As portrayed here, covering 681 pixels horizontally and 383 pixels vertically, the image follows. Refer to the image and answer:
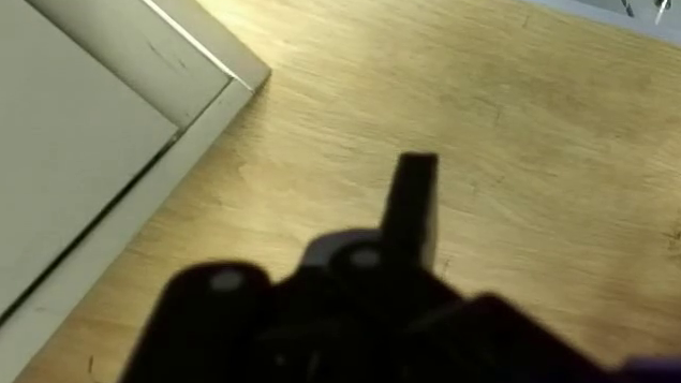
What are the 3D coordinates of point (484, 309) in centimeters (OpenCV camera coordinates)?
(1.9, 1.5, 10.1)

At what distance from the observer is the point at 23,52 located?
1.111ft

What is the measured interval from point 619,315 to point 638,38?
201 mm

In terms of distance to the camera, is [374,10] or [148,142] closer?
[148,142]

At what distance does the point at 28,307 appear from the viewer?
271mm

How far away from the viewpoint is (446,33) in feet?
1.501

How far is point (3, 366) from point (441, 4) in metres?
0.294

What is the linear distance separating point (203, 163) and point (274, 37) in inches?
3.89

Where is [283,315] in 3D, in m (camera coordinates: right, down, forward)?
(-0.008, 0.018, 0.121)

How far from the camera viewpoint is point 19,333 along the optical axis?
0.264 meters

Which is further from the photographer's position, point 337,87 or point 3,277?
point 337,87

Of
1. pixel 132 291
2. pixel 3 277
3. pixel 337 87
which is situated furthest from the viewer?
pixel 132 291

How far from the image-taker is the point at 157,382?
102mm

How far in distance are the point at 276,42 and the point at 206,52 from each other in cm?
5.5

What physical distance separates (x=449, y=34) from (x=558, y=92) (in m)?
0.075

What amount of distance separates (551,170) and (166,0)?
0.248 meters

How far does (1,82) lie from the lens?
32.1cm

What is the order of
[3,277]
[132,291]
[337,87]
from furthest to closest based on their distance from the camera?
1. [132,291]
2. [337,87]
3. [3,277]

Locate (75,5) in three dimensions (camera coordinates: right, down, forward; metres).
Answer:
(-0.119, -0.086, 0.382)

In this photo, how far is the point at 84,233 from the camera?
307 mm

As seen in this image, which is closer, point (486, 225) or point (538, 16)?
point (538, 16)

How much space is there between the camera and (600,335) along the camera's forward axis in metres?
0.540

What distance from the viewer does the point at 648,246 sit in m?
0.500
